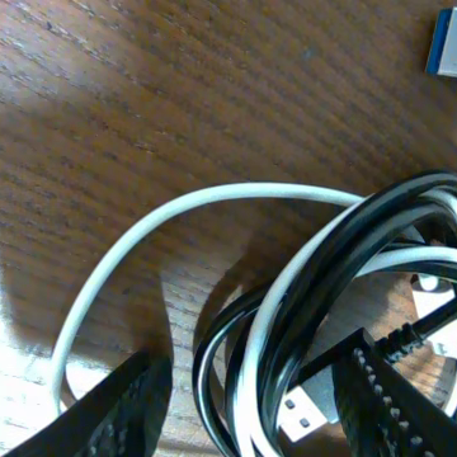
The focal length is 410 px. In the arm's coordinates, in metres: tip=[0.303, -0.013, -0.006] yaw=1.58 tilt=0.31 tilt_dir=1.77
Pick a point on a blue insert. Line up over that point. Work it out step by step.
Blue insert: pixel (438, 38)
Spot straight below the gripper: (249, 375)
Gap right in the picture ≈ 0.040 m
Gap up in the picture ≈ 0.072 m
Picture right, in the arm's axes = (cos(yaw), sin(yaw)) = (cos(1.58), sin(1.58)) = (-0.009, 1.000)
Picture up, in the arm's axes = (-sin(yaw), cos(yaw)) = (-1.000, -0.009)
Move = gap right × picture right + gap up × picture up = 0.040 × (-0.009, 1.000) + 0.072 × (-1.000, -0.009) = (-0.072, 0.039) m
Target = tip + move = (0.303, -0.013) + (-0.072, 0.039) = (0.231, 0.026) m
Length of the move = √((-0.072)² + 0.039²) = 0.082 m
Already lined up (within 0.02 m)? 0.082 ≥ 0.02, so no
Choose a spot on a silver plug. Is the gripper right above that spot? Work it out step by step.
Silver plug: pixel (304, 413)
Spot straight below the gripper: (249, 375)
Gap right in the picture ≈ 0.014 m
Gap up in the picture ≈ -0.014 m
Picture right, in the arm's axes = (cos(yaw), sin(yaw)) = (cos(1.58), sin(1.58)) = (-0.009, 1.000)
Picture up, in the arm's axes = (-sin(yaw), cos(yaw)) = (-1.000, -0.009)
Move = gap right × picture right + gap up × picture up = 0.014 × (-0.009, 1.000) + (-0.014) × (-1.000, -0.009) = (0.014, 0.014) m
Target = tip + move = (0.303, -0.013) + (0.014, 0.014) = (0.317, 0.001) m
Length of the move = √(0.014² + 0.014²) = 0.01980 m
Lined up (within 0.02 m)? 0.01980 < 0.02, so yes
